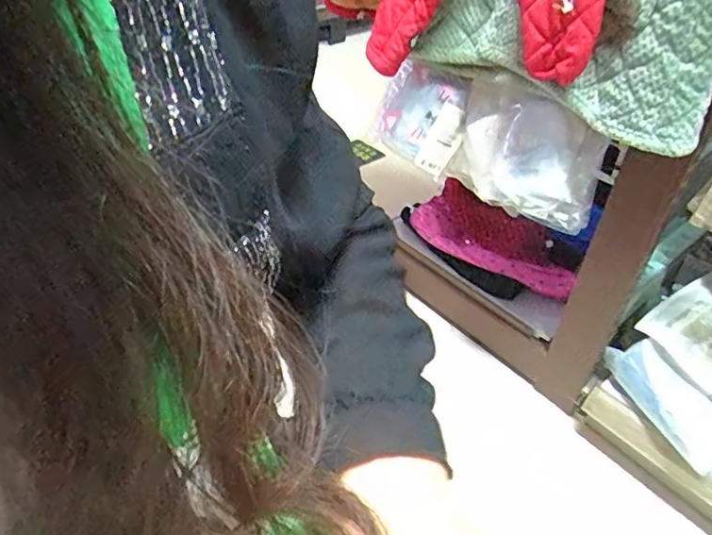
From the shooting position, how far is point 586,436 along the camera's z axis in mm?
989

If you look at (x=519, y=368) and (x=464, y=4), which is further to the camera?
(x=519, y=368)

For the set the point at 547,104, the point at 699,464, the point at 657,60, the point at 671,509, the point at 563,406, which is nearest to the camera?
the point at 657,60

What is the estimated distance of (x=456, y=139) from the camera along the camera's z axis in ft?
2.938

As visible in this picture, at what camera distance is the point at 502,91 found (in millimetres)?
775

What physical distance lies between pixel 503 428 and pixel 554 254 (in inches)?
14.48

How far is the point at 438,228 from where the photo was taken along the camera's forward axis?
1.148 m

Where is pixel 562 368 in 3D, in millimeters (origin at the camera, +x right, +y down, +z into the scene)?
(375, 183, 997)

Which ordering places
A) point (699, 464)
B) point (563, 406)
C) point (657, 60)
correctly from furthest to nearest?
point (563, 406) > point (699, 464) > point (657, 60)

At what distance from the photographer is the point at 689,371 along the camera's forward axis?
2.764ft

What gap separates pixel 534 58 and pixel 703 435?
23.71 inches

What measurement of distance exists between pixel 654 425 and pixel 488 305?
1.142 ft

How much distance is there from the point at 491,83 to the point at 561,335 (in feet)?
1.590

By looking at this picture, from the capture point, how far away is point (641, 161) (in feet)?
2.347

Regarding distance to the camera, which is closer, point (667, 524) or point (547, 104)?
point (547, 104)

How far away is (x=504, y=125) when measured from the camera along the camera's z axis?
781 mm

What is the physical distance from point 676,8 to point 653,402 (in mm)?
589

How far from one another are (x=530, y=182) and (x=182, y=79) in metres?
0.666

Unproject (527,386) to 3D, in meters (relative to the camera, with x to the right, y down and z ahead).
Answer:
(0.334, 0.230, 1.067)

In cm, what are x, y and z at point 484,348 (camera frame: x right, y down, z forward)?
(26.3, 16.5, 112.0)

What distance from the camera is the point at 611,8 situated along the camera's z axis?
59.2 centimetres

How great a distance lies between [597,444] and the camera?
3.212ft

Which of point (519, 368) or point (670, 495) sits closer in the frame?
point (670, 495)
